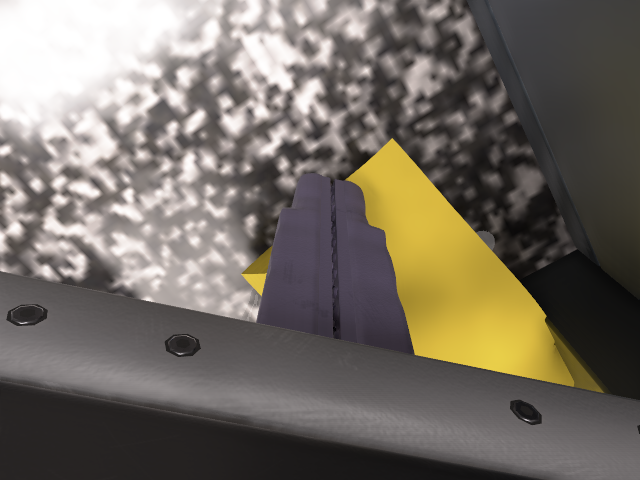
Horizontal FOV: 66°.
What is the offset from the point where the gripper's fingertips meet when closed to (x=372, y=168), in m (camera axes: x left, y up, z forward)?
(-0.017, 0.013, -0.008)

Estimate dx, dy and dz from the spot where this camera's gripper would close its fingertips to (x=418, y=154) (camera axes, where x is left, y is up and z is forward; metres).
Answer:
(-0.037, 0.022, 0.011)

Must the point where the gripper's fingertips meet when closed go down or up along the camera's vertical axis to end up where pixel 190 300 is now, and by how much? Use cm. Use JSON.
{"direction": "down", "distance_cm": 3.9}

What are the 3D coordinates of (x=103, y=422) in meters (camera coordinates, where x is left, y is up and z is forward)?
(0.023, -0.020, 0.053)

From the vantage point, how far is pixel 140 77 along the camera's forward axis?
0.583ft

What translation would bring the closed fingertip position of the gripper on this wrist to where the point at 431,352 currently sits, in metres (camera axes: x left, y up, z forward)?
(-0.043, -0.057, 0.012)

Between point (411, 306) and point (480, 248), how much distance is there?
0.034 m

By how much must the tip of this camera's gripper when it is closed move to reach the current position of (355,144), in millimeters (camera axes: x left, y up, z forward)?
(-12, 25, 7)

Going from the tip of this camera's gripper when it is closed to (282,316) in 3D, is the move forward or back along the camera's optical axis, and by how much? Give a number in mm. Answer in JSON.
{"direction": "back", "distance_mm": 89}

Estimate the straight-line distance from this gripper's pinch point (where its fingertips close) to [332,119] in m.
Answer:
0.034

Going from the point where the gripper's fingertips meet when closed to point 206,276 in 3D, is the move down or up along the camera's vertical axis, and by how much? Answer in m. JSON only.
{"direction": "down", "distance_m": 0.028}

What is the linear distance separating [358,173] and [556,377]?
126 mm

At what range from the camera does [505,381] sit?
78 millimetres

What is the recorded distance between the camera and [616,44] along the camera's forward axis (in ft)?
0.337

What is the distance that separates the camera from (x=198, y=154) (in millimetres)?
191

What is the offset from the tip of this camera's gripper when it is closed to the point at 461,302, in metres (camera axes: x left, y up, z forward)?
(-0.053, -0.037, 0.005)

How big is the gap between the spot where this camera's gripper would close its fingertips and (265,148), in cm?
3.3

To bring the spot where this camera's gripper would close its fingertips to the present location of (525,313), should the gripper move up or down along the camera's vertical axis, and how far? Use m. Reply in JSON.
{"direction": "down", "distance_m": 0.042}

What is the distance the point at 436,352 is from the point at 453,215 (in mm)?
57

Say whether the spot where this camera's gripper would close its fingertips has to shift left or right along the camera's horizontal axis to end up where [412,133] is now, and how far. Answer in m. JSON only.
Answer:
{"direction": "right", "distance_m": 0.034}
